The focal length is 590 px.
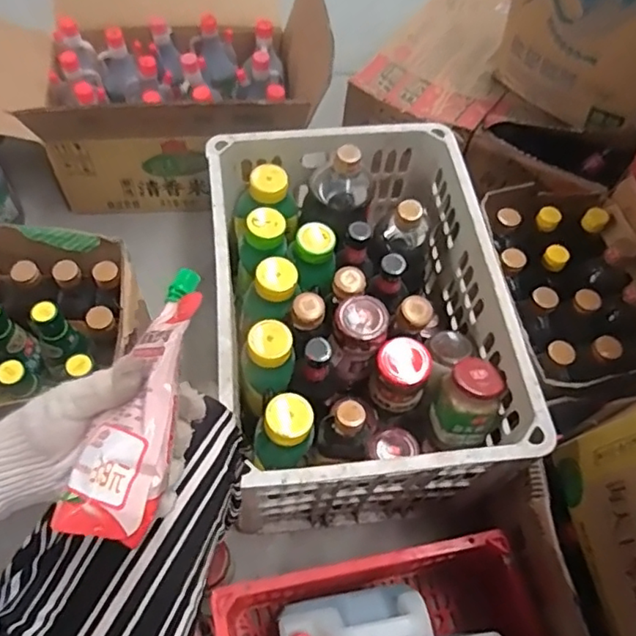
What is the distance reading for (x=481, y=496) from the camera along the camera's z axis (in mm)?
800

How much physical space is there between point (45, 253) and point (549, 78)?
740 millimetres

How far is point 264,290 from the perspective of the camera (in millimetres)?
737

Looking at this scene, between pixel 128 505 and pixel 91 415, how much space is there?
0.249 ft

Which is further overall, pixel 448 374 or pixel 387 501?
pixel 387 501

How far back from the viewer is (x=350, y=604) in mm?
632

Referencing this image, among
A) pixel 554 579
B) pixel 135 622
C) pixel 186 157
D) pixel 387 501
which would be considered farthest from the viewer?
pixel 186 157

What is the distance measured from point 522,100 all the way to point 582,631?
2.361 ft

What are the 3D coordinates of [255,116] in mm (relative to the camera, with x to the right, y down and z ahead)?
(-93, -296, 859)

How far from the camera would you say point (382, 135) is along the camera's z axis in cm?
84.8

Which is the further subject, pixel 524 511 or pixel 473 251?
pixel 473 251

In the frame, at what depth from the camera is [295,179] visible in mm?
882

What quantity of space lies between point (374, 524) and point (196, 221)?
2.080ft

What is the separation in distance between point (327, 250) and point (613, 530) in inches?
17.47

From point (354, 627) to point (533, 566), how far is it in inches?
8.63

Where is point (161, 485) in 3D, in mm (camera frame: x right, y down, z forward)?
(-92, 99, 340)

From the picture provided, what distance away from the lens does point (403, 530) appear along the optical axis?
33.38 inches

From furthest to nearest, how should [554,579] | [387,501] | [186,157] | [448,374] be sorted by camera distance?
[186,157], [387,501], [448,374], [554,579]

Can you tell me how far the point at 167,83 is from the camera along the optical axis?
1.011 meters

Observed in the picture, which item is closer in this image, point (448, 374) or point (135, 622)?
point (135, 622)

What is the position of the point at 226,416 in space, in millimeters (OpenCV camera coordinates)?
(-73, 78, 460)

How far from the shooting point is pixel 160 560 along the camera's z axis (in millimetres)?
397

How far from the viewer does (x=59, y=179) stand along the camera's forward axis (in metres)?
0.981
